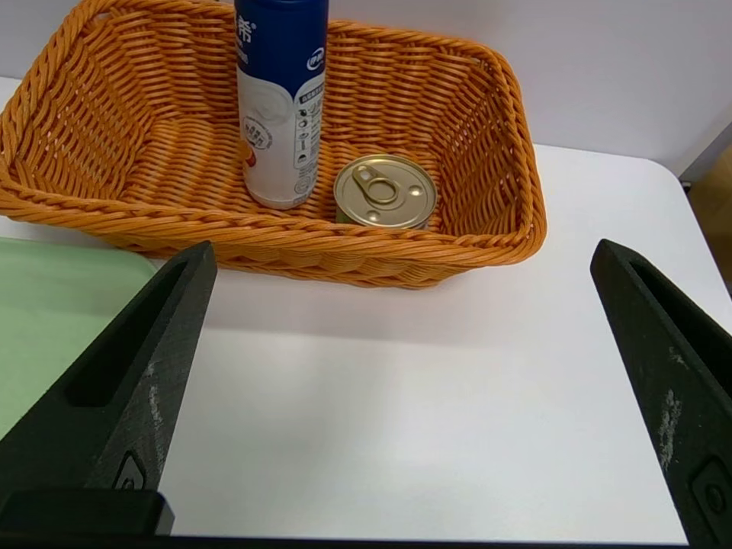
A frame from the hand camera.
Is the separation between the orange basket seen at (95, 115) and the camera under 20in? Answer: Yes
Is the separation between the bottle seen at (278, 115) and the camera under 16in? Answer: Yes
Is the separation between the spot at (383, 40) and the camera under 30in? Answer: Yes
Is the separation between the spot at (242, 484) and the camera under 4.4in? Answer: No
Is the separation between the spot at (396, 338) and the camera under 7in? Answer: No
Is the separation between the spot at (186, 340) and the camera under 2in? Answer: No
